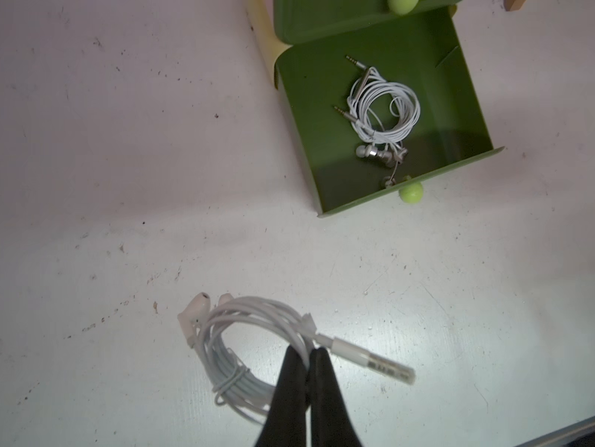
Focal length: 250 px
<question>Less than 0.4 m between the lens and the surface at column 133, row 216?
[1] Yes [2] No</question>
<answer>1</answer>
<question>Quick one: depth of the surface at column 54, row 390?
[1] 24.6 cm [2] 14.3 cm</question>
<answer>1</answer>
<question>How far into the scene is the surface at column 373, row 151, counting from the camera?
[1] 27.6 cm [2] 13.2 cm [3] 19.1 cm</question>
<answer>1</answer>
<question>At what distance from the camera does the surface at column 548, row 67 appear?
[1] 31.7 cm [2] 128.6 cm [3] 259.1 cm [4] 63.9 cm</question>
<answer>1</answer>
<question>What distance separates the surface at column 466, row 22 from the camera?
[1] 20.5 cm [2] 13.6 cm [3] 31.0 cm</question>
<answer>3</answer>
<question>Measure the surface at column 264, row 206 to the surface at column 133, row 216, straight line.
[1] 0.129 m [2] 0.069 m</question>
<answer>1</answer>
